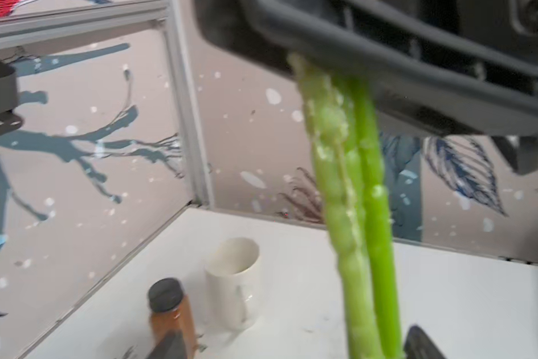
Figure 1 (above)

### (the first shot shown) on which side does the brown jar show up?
left

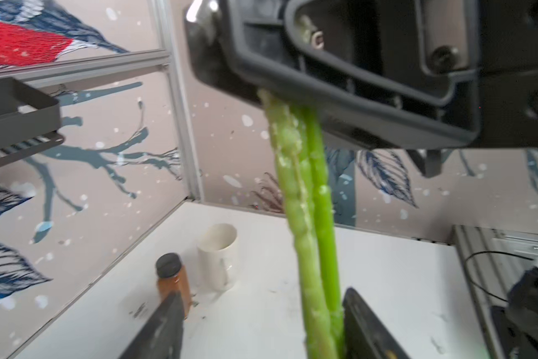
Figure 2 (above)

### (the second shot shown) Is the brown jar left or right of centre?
left

